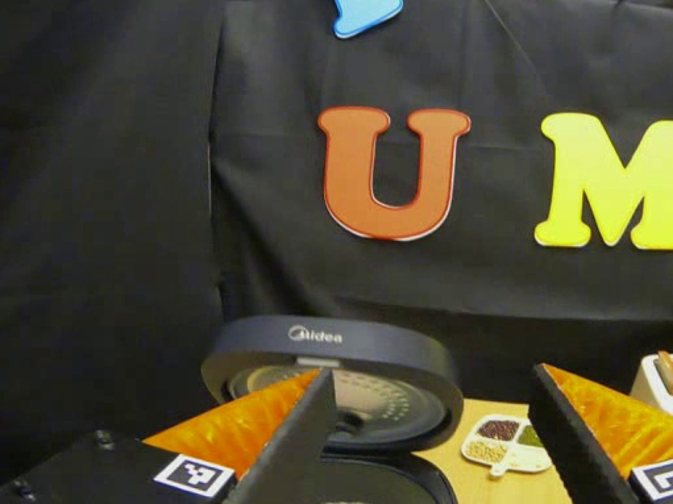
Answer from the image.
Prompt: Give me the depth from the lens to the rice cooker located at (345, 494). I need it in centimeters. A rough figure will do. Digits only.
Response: 43

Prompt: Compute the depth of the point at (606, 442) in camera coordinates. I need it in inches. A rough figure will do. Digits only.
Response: 3

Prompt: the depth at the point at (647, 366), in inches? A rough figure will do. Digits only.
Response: 21

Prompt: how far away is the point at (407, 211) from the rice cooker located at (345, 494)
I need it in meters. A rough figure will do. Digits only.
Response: 0.59

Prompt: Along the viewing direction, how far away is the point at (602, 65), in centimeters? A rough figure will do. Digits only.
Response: 61

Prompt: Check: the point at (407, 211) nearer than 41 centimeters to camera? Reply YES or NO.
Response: NO

